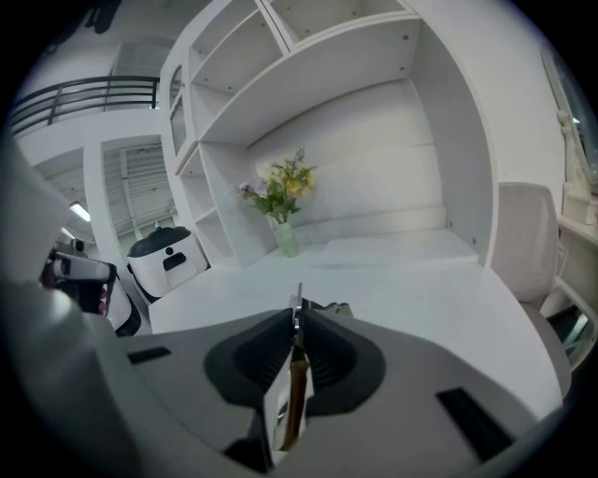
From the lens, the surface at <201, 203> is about 0.622 m away.
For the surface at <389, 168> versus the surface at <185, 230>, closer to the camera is the surface at <389, 168>.
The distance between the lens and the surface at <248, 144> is 0.545 m.
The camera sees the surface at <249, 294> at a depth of 0.346 m.
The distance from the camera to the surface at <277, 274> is 0.418 m.
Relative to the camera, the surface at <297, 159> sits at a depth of 0.378 m.
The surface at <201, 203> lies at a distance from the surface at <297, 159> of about 0.559 m.
